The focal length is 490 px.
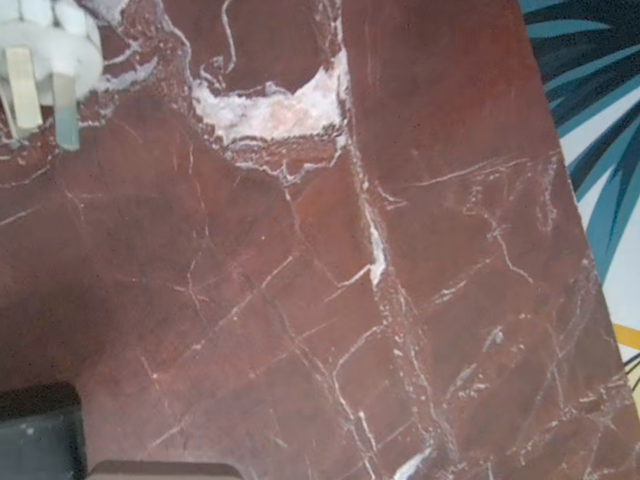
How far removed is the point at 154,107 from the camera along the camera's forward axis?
6.46 inches

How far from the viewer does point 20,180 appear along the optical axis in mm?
137

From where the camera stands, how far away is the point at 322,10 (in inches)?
8.02

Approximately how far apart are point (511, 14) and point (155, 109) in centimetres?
17.0

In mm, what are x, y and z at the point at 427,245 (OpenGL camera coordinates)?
(42, -3, -234)

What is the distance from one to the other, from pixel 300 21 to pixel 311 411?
13.9 cm

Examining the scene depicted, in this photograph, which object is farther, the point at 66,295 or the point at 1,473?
the point at 66,295

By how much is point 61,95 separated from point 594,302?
0.890ft

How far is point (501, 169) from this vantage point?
10.17 inches

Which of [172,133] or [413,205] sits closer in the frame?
[172,133]

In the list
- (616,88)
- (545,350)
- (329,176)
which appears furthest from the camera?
(616,88)

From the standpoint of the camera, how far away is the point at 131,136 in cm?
15.9

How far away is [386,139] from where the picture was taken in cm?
22.1

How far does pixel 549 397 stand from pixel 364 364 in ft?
0.367

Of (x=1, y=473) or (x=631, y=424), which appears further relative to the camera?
(x=631, y=424)

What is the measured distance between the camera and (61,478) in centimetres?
11.7

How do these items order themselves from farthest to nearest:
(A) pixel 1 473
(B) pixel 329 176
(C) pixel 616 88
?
1. (C) pixel 616 88
2. (B) pixel 329 176
3. (A) pixel 1 473

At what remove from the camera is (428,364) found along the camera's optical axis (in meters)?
0.235

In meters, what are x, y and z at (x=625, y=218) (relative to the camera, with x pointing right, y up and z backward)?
(0.158, 0.008, -0.341)

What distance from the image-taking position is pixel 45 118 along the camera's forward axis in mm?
142

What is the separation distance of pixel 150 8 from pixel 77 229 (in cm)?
7.3

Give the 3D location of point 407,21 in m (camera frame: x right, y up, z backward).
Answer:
(0.030, 0.080, -0.227)

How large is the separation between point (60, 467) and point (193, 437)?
59 mm
